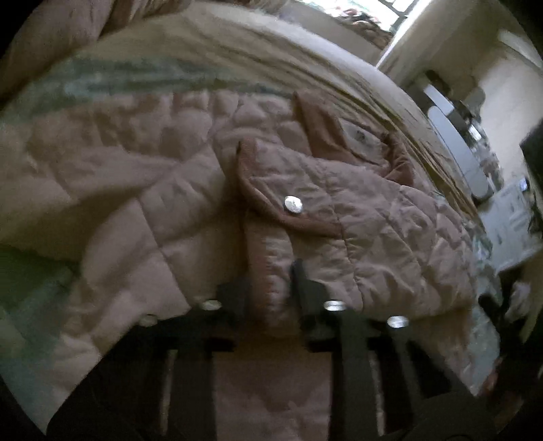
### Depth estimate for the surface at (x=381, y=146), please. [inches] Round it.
12

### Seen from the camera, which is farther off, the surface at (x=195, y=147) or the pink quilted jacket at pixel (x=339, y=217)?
surface at (x=195, y=147)

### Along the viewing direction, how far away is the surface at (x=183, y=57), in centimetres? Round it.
28

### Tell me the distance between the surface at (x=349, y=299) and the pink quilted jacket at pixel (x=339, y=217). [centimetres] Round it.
5

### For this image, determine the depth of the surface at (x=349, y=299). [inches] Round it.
4

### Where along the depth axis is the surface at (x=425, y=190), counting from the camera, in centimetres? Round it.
30

